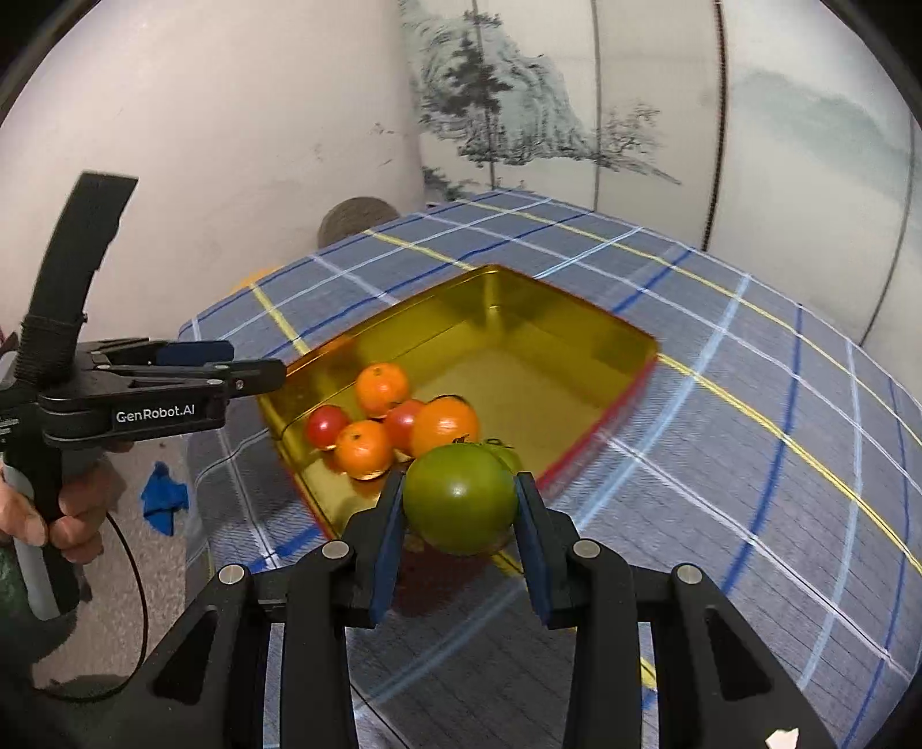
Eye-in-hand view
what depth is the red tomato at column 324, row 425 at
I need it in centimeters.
22.2 cm

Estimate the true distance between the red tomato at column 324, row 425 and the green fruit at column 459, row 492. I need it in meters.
0.152 m

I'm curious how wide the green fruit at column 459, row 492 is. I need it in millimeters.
35 mm

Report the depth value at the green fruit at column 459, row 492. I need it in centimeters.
9.8 cm

